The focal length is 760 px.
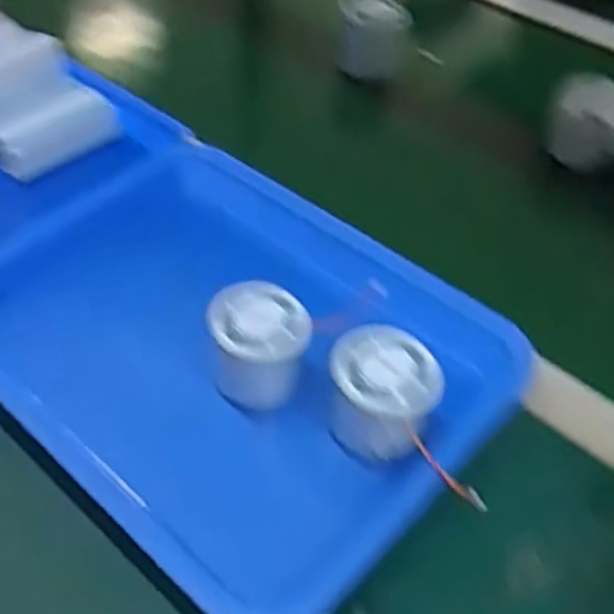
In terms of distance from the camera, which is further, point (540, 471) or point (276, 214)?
point (276, 214)

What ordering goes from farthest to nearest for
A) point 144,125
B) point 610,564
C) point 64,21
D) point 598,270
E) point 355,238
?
point 64,21 → point 598,270 → point 144,125 → point 355,238 → point 610,564

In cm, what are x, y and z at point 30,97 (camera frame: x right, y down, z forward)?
(-23.9, -18.1, 63.8)

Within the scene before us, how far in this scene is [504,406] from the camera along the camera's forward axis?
45.9cm

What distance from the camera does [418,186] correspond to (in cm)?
83.5

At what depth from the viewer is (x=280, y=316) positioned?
455mm

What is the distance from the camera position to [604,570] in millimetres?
434

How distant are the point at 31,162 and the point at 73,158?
0.04 meters

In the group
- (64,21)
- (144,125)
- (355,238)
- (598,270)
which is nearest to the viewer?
(355,238)

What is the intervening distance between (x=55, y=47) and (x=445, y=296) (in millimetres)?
440

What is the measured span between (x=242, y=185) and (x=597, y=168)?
31.7 cm

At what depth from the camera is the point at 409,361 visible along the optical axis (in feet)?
1.44

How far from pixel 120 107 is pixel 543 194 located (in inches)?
15.10

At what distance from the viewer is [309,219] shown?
55.4 cm

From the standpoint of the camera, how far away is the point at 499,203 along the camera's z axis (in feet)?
2.43

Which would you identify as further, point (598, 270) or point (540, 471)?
point (598, 270)

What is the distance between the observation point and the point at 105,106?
63.9 cm

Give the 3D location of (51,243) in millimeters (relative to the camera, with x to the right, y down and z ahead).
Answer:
(-188, -47, 542)

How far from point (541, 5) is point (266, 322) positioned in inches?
26.18

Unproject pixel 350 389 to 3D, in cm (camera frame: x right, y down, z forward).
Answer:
(2.3, 4.6, 42.5)

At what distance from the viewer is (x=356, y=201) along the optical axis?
34.60 inches

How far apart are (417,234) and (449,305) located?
0.36 metres
